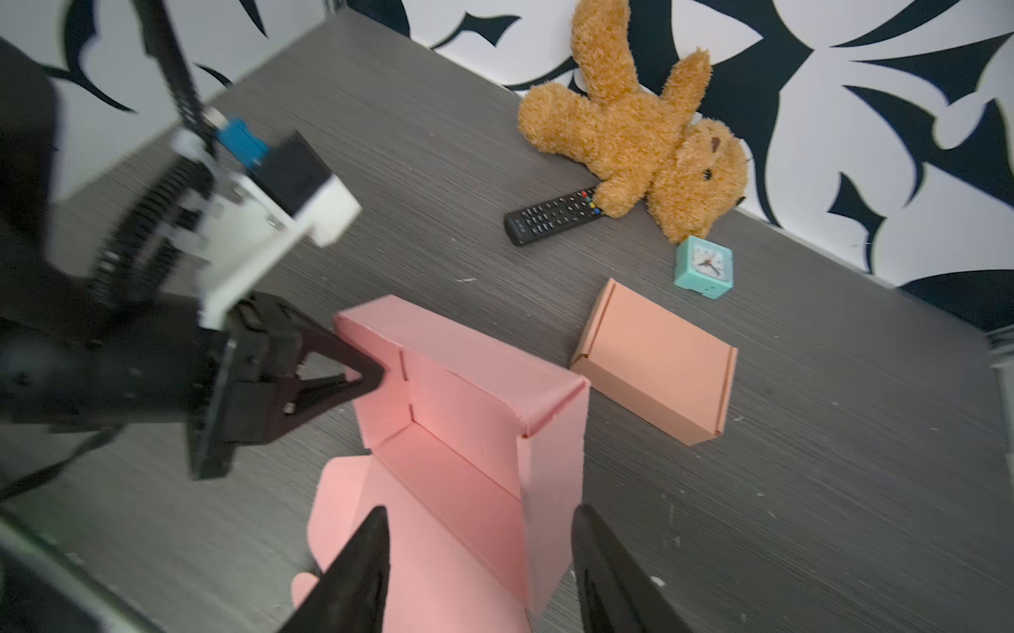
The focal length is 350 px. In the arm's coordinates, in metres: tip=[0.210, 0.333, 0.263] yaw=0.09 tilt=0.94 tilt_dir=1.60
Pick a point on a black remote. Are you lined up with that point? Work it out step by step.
Black remote: at (547, 218)
Where the gripper would land if lowered vertically: (462, 516)
Gap right in the image ≈ 0.106 m
Gap up in the image ≈ 0.314 m
Image right, in the arm's axes = (cos(yaw), sin(yaw)) = (cos(0.09), sin(0.09)) = (0.996, 0.090)
Image up, in the arm's axes = (-sin(yaw), cos(yaw)) = (-0.090, 0.996)
Move = gap right · image right + gap up · image up = 0.106 · (0.996, 0.090) + 0.314 · (-0.090, 0.996) = (0.077, 0.322) m
Goal = tip + move = (0.210, 0.333) + (0.077, 0.322) = (0.287, 0.655) m
Distance to move = √(0.077² + 0.322²) = 0.331 m
Lined up (within 0.02 m)? 0.331 ≥ 0.02, so no
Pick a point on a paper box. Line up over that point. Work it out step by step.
Paper box: at (649, 359)
Where the gripper would land if lowered vertically: (462, 516)
Gap right in the image ≈ 0.195 m
Gap up in the image ≈ 0.132 m
Image right, in the arm's axes = (cos(yaw), sin(yaw)) = (cos(0.09), sin(0.09)) = (0.996, 0.090)
Image up, in the arm's axes = (-sin(yaw), cos(yaw)) = (-0.090, 0.996)
Move = gap right · image right + gap up · image up = 0.195 · (0.996, 0.090) + 0.132 · (-0.090, 0.996) = (0.182, 0.149) m
Goal = tip + move = (0.210, 0.333) + (0.182, 0.149) = (0.392, 0.482) m
Distance to move = √(0.182² + 0.149²) = 0.235 m
Lined up before moving (within 0.02 m)? 0.235 ≥ 0.02, so no
